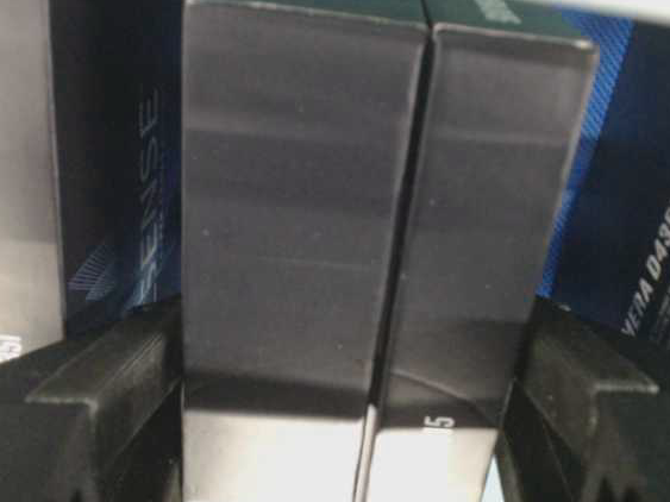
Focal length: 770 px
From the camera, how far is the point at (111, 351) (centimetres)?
Approximately 11.0 cm
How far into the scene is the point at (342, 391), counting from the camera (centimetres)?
Approximately 12.2 cm
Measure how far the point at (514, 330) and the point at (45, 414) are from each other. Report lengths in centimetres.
Approximately 6.6 cm
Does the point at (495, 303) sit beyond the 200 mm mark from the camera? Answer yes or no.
No
